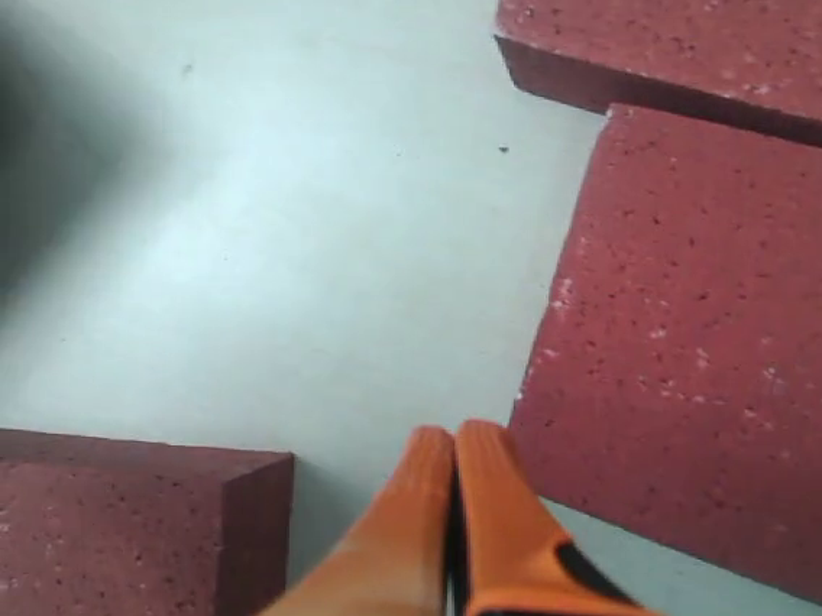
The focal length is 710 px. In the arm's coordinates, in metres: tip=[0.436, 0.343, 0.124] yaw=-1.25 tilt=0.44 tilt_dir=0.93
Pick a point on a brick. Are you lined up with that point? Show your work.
Brick: at (721, 401)
Going straight down, the gripper lands at: (538, 396)
Gap right in the image ~ 0.051 m
Gap up in the image ~ 0.002 m
Image right, in the arm's axes = (cos(yaw), sin(yaw)) = (cos(-1.25), sin(-1.25)) = (0.315, -0.949)
Image up, in the arm's axes = (-sin(yaw), cos(yaw)) = (0.949, 0.315)
Move = gap right * image right + gap up * image up = 0.051 * (0.315, -0.949) + 0.002 * (0.949, 0.315) = (0.018, -0.048) m
Target = tip + move = (0.436, 0.343) + (0.018, -0.048) = (0.454, 0.295) m
Length of the move = sqrt(0.018**2 + (-0.048)**2) = 0.051 m
Lined up (within 0.02 m)? 0.051 >= 0.02, so no
